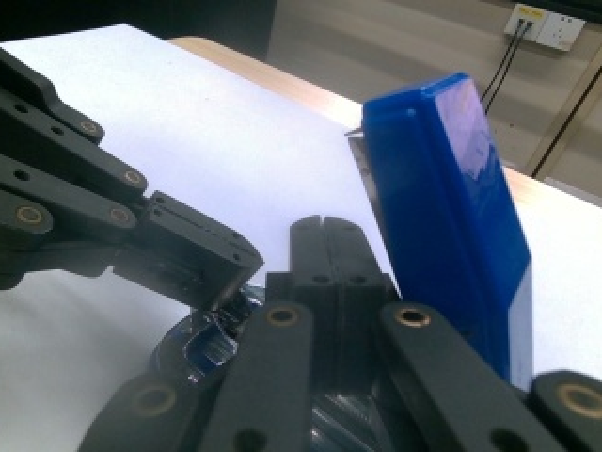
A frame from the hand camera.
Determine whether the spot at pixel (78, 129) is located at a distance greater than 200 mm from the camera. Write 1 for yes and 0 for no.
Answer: 0
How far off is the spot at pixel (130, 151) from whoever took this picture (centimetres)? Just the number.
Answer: 25.1
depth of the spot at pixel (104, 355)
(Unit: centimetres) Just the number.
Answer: 14.7
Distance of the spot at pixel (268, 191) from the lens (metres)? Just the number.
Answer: 0.242
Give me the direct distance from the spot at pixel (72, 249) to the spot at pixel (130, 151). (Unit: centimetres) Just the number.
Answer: 16.9
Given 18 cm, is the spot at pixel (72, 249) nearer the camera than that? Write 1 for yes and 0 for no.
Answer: 1
